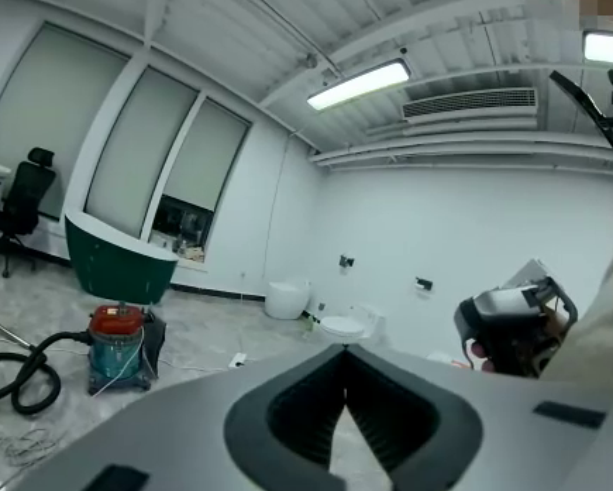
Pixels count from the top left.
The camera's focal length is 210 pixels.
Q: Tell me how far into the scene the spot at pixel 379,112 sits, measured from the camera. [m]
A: about 2.26 metres
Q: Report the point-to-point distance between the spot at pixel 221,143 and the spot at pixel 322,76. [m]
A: about 1.65 metres
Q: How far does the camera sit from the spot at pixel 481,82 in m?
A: about 1.21 metres
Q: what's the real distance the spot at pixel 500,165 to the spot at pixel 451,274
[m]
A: about 1.32 metres
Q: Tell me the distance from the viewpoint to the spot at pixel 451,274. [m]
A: about 1.86 metres
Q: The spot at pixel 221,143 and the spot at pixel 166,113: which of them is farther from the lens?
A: the spot at pixel 221,143
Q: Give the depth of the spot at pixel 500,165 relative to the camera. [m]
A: about 1.63 metres
